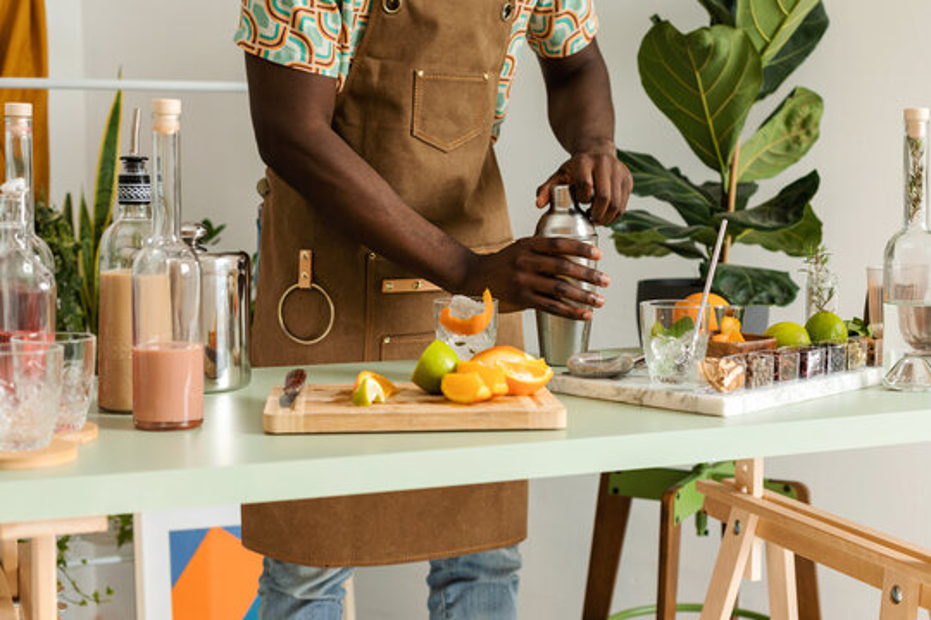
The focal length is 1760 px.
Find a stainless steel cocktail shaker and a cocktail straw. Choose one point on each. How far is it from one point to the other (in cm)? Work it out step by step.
Stainless steel cocktail shaker: at (549, 324), depth ≈ 213.1 cm
Cocktail straw: at (711, 276), depth ≈ 196.2 cm
Offset in the image plane ≈ 18.1 cm
Depth offset = 213.1 - 196.2 = 16.9 cm
Distance = √(offset in the image plane² + depth offset²) = √(18.1² + 16.9²) = 24.8 cm
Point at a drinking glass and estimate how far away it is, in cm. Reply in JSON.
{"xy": [73, 376], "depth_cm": 170.9}
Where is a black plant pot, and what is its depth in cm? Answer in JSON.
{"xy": [688, 288], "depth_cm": 313.1}
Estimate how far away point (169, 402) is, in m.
1.753
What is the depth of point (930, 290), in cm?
202.6
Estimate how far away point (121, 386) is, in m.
1.844
